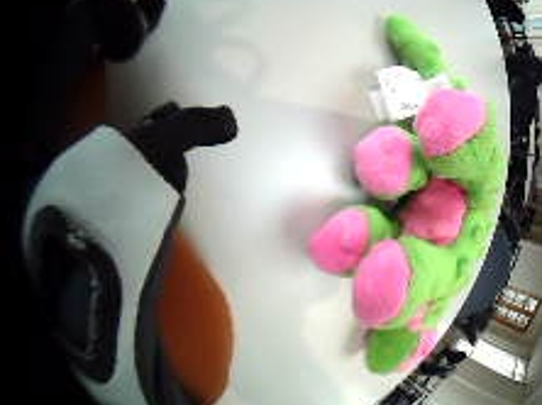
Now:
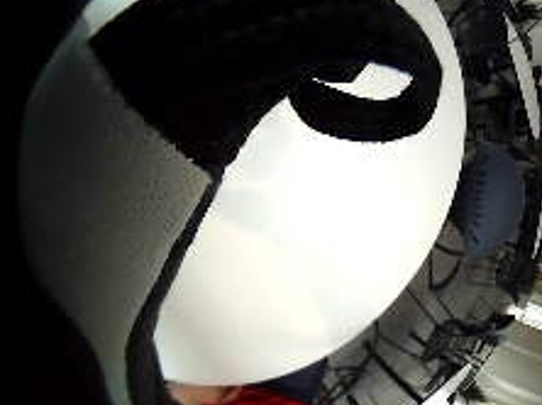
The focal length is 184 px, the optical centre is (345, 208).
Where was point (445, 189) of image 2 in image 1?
[467, 292]
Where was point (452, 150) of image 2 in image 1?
[481, 259]
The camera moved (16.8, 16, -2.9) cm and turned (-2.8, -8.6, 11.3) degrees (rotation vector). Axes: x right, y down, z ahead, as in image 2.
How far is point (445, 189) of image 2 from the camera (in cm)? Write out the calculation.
Same point in image 1: (467, 292)
Lens distortion: too large to triangulate
Estimated depth ≈ 35.1 cm
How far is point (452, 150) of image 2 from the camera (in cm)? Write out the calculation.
Same point in image 1: (481, 259)
Lens distortion: too large to triangulate
Estimated depth ≈ 35.1 cm
